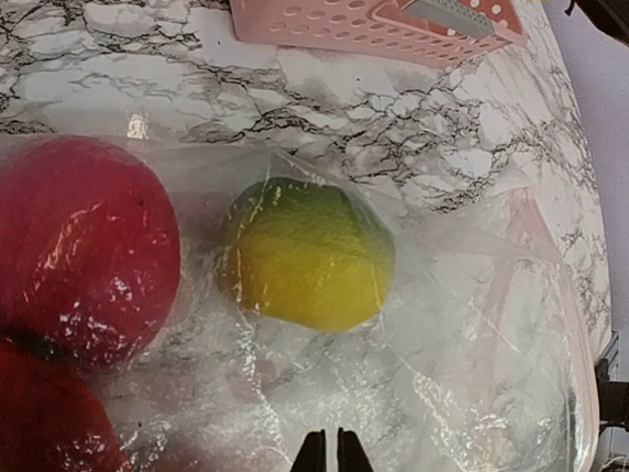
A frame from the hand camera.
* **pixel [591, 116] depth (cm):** 55.0
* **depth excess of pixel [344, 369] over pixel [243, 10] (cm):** 2.7
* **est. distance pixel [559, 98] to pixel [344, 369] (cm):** 55.2
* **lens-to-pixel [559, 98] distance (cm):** 47.8
